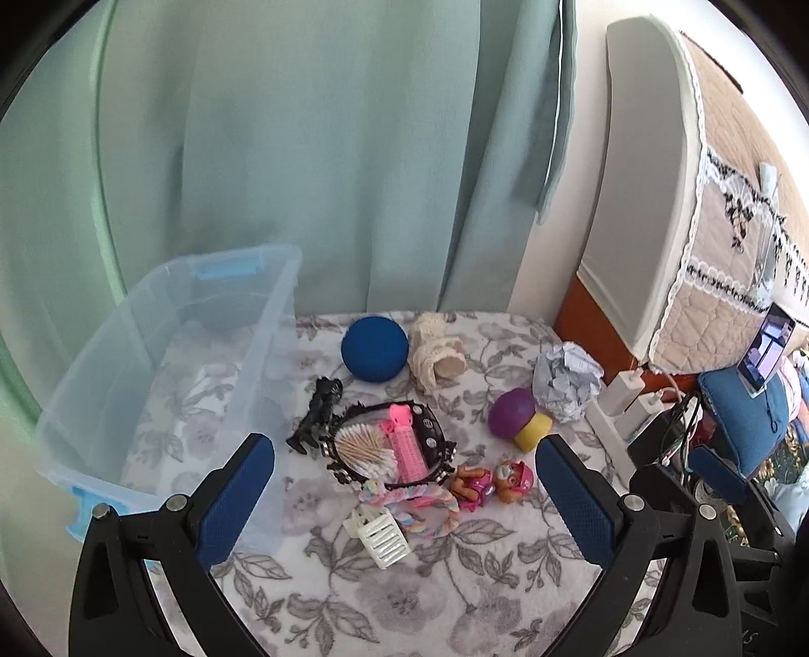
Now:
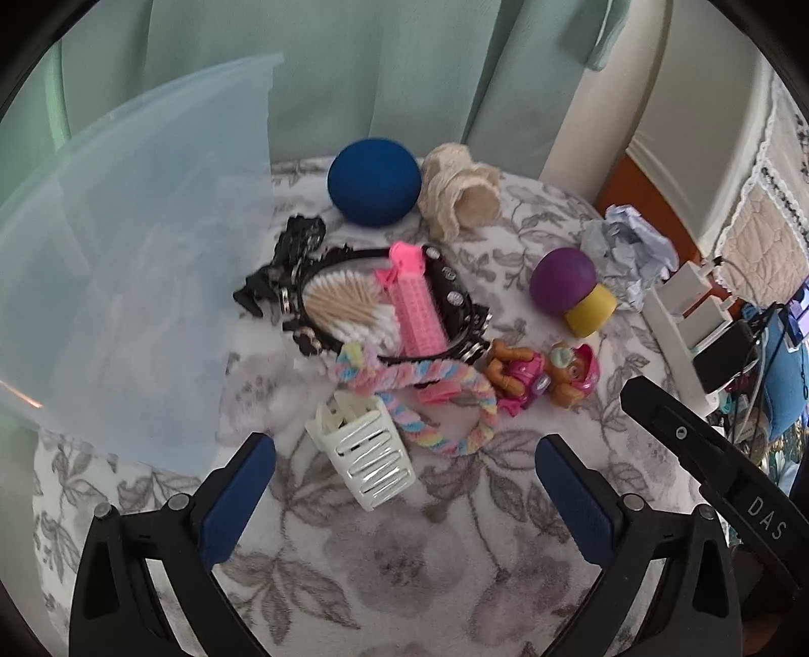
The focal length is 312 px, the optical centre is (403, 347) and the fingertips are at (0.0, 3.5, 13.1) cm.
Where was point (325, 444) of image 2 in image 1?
[359, 533]
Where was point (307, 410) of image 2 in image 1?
[342, 513]
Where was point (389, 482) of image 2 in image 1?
[394, 552]
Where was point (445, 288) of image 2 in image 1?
[425, 434]
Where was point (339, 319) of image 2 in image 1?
[359, 459]
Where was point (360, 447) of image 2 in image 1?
[376, 534]
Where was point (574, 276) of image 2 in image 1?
[515, 413]
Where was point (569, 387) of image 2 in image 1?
[509, 490]
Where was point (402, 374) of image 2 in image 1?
[398, 494]
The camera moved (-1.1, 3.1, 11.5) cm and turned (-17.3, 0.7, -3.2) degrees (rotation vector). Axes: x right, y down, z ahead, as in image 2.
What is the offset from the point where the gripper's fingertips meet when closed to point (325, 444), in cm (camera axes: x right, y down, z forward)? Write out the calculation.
In image 1: (359, 533)
Lens distortion: too large to triangulate
Depth ≈ 11.5 cm
Right of the camera ≈ -3.0 cm
Down from the camera ≈ 3.8 cm
From the fingertips = (right, down, depth) - fingertips = (-3.0, 3.8, 11.5) - (0.0, 3.5, 13.1) = (-3.0, 0.3, -1.6) cm
Would closing now pinch that exact spot? maybe
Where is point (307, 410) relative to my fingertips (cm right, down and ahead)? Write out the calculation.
In image 1: (342, 513)
Lens distortion: too large to triangulate
Depth ≈ 17.1 cm
Right of the camera ≈ -5.5 cm
Down from the camera ≈ 3.6 cm
From the fingertips = (right, down, depth) - fingertips = (-5.5, 3.6, 17.1) - (0.0, 3.5, 13.1) = (-5.5, 0.1, 4.0) cm
Would closing now pinch that exact spot? no
